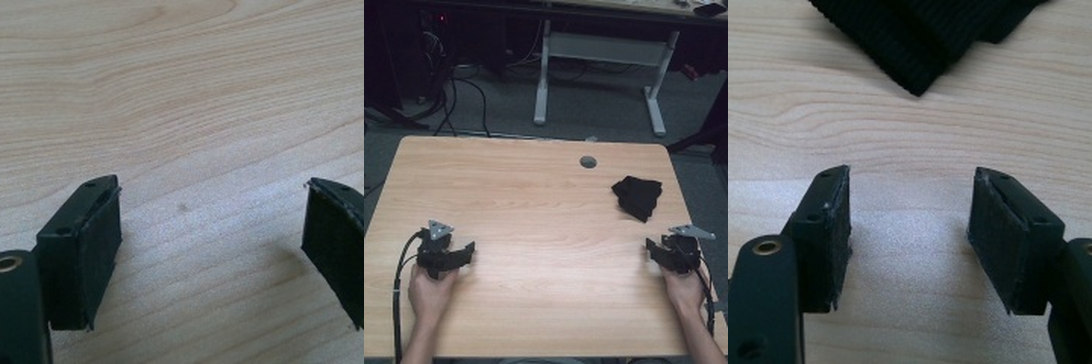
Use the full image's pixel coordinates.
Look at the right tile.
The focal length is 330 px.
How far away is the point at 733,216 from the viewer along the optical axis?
11.1cm

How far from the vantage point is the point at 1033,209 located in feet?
0.24

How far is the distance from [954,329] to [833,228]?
0.169 feet

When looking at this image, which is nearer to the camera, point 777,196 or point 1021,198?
point 1021,198

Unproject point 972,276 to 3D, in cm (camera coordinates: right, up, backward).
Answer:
(2.0, -3.0, -10.6)

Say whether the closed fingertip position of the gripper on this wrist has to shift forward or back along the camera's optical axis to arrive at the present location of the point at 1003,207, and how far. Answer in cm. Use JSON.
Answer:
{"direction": "back", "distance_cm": 3.4}

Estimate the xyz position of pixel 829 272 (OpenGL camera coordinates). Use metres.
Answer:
(-0.018, -0.020, -0.070)

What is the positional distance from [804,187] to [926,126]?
5.5 cm

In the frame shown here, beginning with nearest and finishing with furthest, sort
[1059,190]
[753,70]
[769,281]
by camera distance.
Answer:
1. [769,281]
2. [1059,190]
3. [753,70]

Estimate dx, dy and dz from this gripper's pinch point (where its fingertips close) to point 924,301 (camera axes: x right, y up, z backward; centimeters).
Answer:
(0.5, -3.0, 1.2)

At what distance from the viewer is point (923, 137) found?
0.13 m

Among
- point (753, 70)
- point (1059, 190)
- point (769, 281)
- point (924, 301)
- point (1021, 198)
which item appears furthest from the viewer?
point (753, 70)

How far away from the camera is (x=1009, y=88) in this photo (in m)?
0.15

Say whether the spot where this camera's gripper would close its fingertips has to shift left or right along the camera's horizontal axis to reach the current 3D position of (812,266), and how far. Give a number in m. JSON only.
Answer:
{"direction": "left", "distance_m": 0.021}

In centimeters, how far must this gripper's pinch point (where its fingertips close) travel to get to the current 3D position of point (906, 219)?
0.7

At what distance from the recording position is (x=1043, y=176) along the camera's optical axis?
0.13 meters

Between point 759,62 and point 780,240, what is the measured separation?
0.390 ft

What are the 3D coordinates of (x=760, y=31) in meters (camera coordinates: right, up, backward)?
(-0.078, 0.079, -0.165)

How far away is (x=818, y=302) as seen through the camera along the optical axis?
0.236 ft

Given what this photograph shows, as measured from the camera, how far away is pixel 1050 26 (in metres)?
0.18

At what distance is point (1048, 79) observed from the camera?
156 mm

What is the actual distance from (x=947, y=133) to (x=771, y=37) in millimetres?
105

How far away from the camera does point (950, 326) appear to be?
0.10 meters

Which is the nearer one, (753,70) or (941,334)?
(941,334)

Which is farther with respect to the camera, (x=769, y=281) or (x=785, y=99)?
(x=785, y=99)

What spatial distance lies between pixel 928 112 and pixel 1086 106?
2.69 inches
